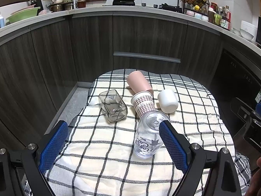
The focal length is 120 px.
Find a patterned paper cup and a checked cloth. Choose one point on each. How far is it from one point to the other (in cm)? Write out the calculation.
Patterned paper cup: at (143, 104), depth ≈ 35.4 cm
Checked cloth: at (107, 153), depth ≈ 28.3 cm
Gap in the image plane ≈ 16.2 cm
Depth gap = 35.4 - 28.3 = 7.1 cm
Distance = √(gap in the image plane² + depth gap²) = √(16.2² + 7.1²) = 17.7 cm
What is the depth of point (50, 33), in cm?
67.9
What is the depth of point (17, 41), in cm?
42.5
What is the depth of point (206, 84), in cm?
96.5
